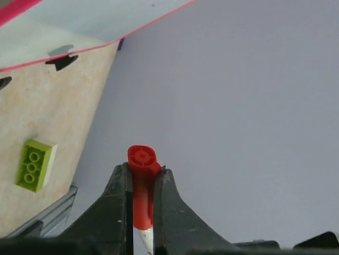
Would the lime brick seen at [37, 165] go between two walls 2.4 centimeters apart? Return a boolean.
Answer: False
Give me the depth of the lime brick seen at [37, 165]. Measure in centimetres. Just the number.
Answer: 46.5
